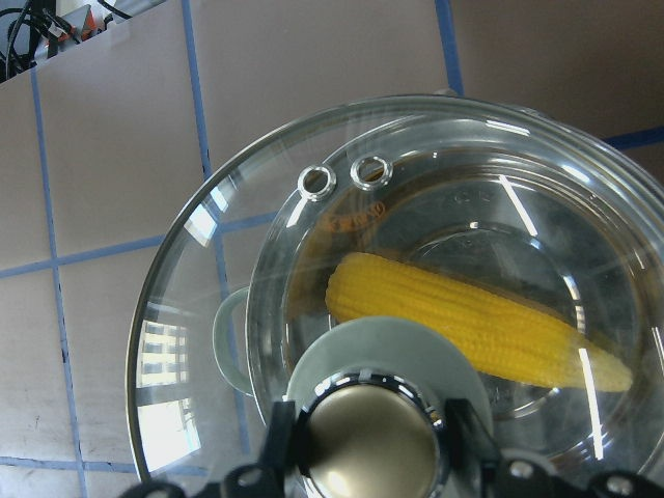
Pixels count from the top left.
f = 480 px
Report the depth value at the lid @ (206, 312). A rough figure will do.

10 inches

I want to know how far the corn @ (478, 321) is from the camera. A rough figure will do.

9 inches

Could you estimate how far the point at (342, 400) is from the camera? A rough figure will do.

5 inches

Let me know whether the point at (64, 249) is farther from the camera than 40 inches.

nope

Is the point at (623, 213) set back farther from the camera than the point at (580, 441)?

nope

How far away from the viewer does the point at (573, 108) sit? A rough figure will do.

13 inches

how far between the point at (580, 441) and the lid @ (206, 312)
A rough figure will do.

7 inches

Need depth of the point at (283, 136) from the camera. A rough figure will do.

8 inches

